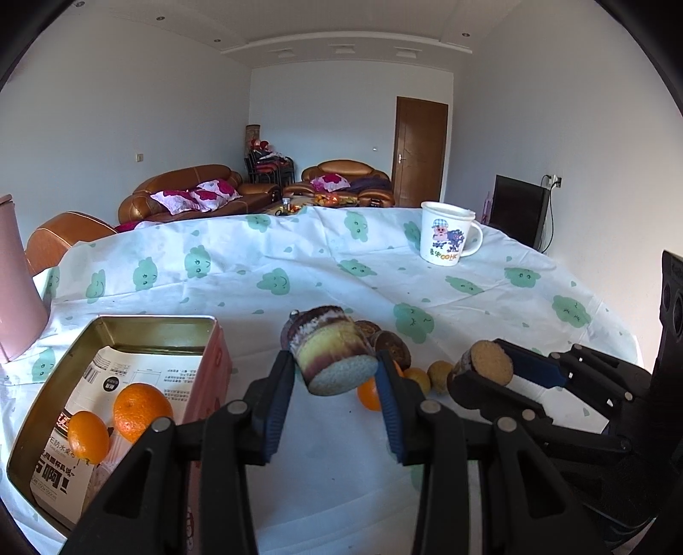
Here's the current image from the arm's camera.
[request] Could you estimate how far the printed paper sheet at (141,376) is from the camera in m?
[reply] roughly 0.18 metres
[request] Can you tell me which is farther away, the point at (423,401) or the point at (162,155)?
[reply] the point at (162,155)
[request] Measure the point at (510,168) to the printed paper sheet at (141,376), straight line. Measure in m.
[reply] roughly 2.72 metres
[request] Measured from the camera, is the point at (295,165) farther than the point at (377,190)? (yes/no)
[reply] yes
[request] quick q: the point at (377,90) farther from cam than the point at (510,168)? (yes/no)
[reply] yes
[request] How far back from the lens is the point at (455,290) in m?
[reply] roughly 0.35 metres
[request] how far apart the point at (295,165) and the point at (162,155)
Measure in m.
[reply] roughly 2.38 metres
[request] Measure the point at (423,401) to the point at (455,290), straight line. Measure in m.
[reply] roughly 0.31 metres
